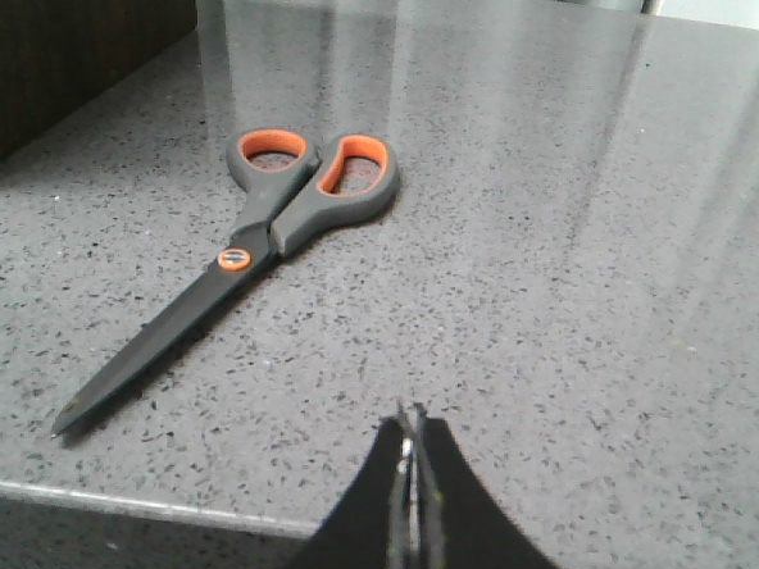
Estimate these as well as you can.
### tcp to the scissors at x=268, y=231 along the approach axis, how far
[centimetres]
14.3 cm

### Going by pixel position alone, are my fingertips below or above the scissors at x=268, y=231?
Below

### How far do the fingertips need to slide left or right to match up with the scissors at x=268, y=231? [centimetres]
Left: 5.8 cm

